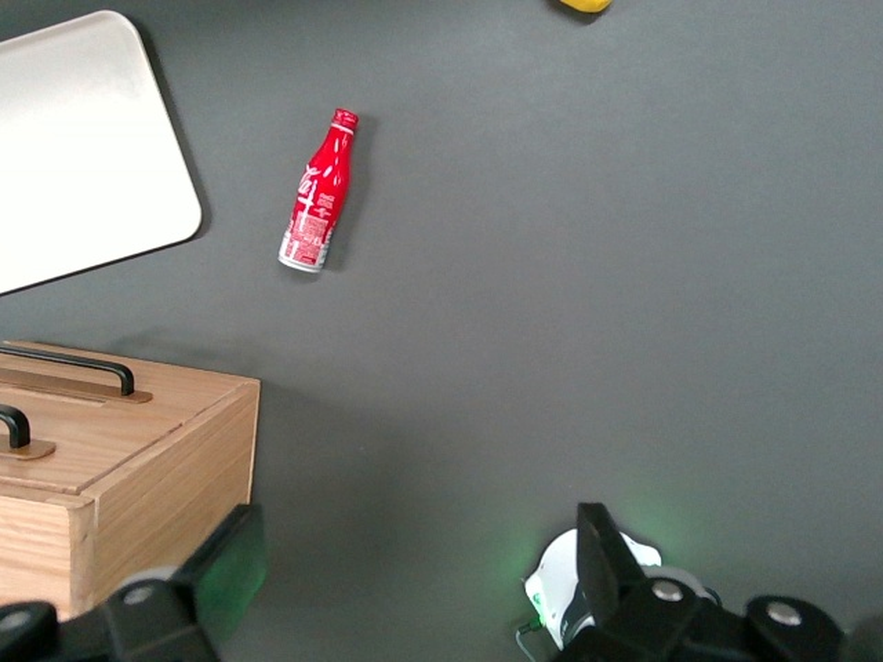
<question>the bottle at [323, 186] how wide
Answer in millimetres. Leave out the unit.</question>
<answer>54</answer>
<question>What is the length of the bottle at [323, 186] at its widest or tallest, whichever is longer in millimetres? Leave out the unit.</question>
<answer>189</answer>
